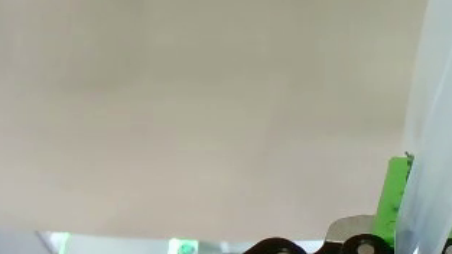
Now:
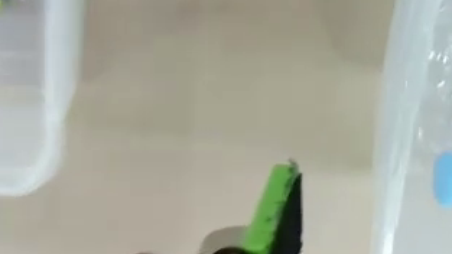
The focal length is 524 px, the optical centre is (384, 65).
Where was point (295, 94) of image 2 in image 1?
out of view
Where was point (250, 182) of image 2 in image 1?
out of view
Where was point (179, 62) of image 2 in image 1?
out of view
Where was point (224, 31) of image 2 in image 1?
out of view
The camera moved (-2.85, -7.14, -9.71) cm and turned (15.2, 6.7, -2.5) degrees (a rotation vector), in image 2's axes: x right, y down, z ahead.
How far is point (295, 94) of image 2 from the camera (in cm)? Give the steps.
Match in image 1: out of view, so can't triangulate
Depth by eye ≈ 36.1 cm
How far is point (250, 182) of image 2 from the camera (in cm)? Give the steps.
Match in image 1: out of view, so can't triangulate
Depth by eye ≈ 37.3 cm
